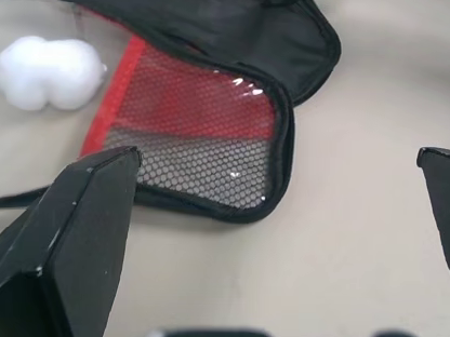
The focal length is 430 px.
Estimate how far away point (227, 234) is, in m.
0.225
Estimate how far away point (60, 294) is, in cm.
6.0
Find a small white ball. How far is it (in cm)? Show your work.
Pixel: (38, 71)
Endpoints: (49, 41), (49, 103)
Size in pixels = 103 - 41 = 62 px
Actual size ≈ 3.9 cm
Distance from the camera = focal length * actual size / size in pixels = 430 * 3.9 / 62 = 27.0 cm
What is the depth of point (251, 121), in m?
0.270
